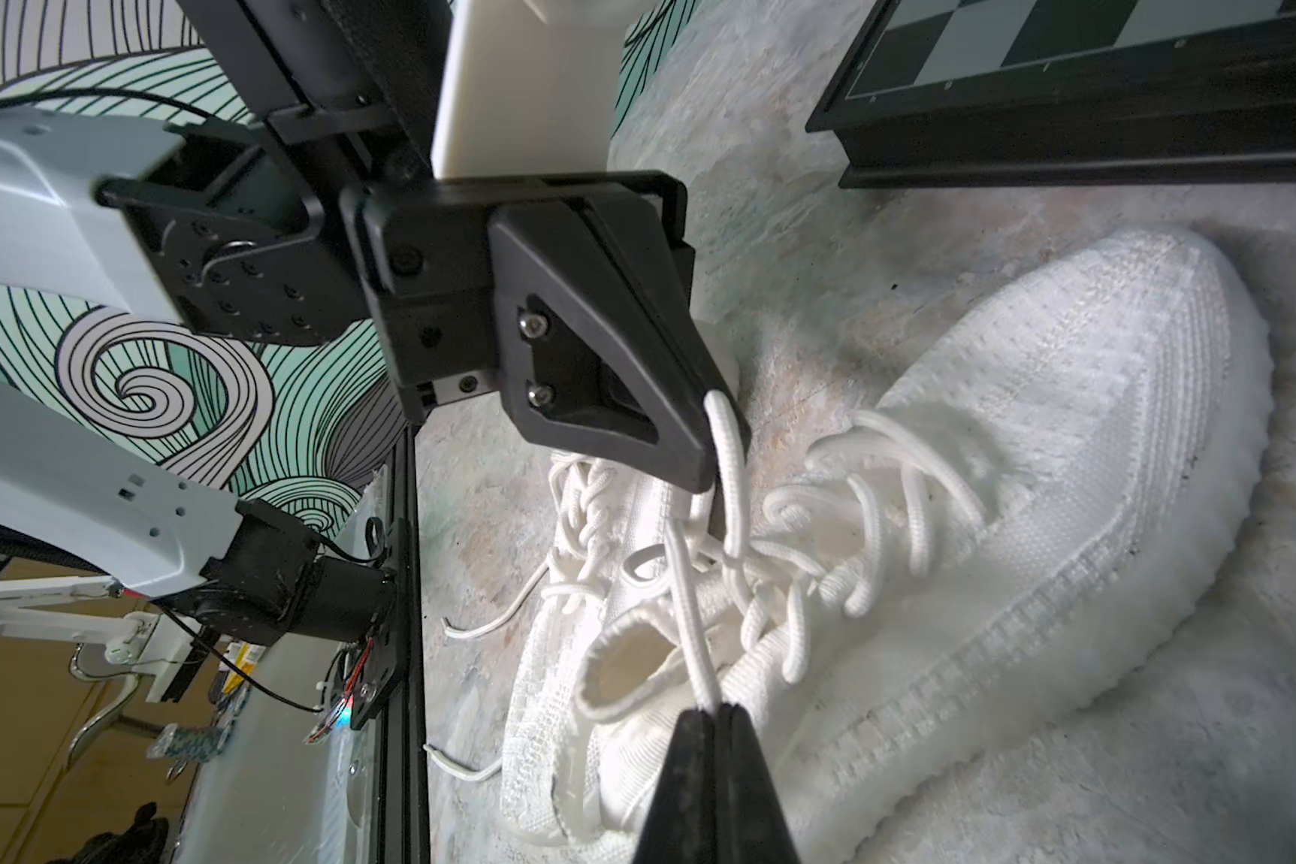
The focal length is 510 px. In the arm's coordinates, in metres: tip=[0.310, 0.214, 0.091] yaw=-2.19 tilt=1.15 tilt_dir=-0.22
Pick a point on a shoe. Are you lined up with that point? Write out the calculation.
Shoe: at (994, 542)
Where the gripper would land, going straight down: (836, 745)
Error right in the image ≈ 0.046 m
Error up in the image ≈ 0.040 m
Image right, in the arm's axes = (cos(yaw), sin(yaw)) = (cos(-2.19), sin(-2.19)) = (-0.580, -0.814)
Image up, in the arm's axes = (-sin(yaw), cos(yaw)) = (0.814, -0.580)
Move = error right × image right + error up × image up = 0.046 × (-0.580, -0.814) + 0.040 × (0.814, -0.580) = (0.006, -0.061) m
Goal = tip + move = (0.310, 0.214) + (0.006, -0.061) = (0.316, 0.153) m
Distance to move = √(0.006² + (-0.061)²) = 0.061 m
Lined up (within 0.02 m)? 0.061 ≥ 0.02, so no
